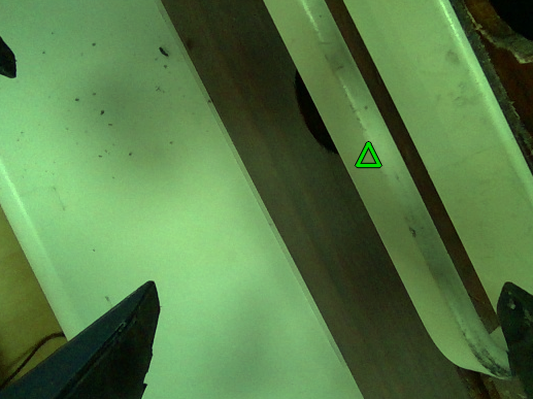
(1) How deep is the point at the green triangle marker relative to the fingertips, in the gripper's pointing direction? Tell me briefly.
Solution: The point at the green triangle marker is 1.3 cm ahead.
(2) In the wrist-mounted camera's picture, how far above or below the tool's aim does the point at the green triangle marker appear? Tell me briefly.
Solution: Estimate: 3.1 cm up.
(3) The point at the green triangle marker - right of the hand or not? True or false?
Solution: True.
